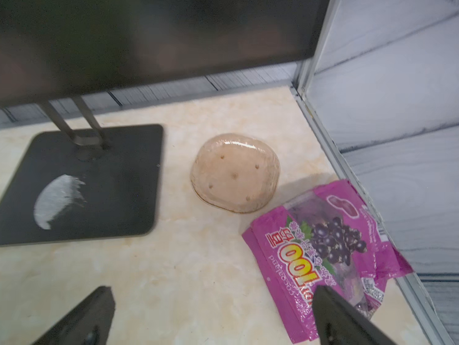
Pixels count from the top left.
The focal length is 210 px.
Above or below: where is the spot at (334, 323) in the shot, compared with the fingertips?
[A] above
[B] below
B
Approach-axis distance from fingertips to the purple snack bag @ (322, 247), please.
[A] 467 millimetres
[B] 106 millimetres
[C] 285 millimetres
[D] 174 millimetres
B
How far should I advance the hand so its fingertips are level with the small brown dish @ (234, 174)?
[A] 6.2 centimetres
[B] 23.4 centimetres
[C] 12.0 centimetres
B
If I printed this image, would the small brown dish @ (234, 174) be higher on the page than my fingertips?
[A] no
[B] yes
B
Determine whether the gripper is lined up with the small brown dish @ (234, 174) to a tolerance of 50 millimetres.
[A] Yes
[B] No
B
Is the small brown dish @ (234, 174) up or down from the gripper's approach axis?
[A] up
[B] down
B
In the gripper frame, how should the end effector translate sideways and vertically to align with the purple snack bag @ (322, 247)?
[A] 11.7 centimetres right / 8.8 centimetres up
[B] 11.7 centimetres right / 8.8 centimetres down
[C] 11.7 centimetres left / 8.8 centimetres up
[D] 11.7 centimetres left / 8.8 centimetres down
B
